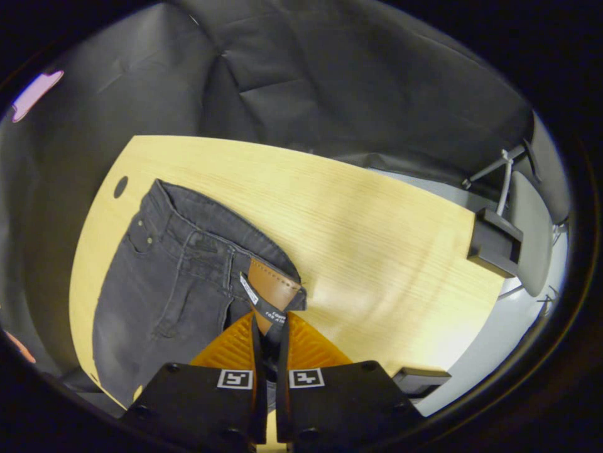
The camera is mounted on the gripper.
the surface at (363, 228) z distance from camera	178 mm
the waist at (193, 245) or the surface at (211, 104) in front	The waist at (193, 245)
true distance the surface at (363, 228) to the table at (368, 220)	9 mm
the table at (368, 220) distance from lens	180 mm
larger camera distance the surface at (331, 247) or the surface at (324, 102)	The surface at (324, 102)
